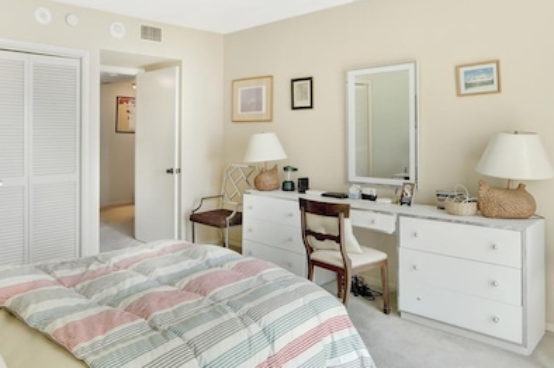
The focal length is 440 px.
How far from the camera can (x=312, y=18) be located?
4.12 meters

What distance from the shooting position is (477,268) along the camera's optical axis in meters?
2.88

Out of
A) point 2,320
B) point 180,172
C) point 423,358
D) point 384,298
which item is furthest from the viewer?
point 180,172

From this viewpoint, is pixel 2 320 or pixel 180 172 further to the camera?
pixel 180 172

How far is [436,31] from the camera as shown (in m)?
3.42

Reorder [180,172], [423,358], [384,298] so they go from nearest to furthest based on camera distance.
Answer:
[423,358] → [384,298] → [180,172]

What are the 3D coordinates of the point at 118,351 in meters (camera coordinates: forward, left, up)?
(1.35, 0.49, -0.51)

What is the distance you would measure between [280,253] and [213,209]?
1325 mm

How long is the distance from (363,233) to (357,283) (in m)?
0.41

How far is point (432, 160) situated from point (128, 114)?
222 inches

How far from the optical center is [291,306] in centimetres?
181

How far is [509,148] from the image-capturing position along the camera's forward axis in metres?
2.81

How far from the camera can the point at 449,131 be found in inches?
135

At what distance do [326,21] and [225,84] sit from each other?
143 cm

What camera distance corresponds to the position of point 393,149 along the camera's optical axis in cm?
368

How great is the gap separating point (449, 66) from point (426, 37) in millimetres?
294

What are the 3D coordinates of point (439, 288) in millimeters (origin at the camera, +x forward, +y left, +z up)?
(3049, -1045, -676)

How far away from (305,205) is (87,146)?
2.12m

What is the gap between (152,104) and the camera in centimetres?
486

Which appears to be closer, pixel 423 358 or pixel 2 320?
pixel 2 320

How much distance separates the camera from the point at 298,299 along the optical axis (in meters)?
1.87

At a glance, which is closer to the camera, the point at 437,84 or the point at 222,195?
the point at 437,84

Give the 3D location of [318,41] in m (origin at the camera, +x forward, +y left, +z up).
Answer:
(4.11, -0.37, 1.33)
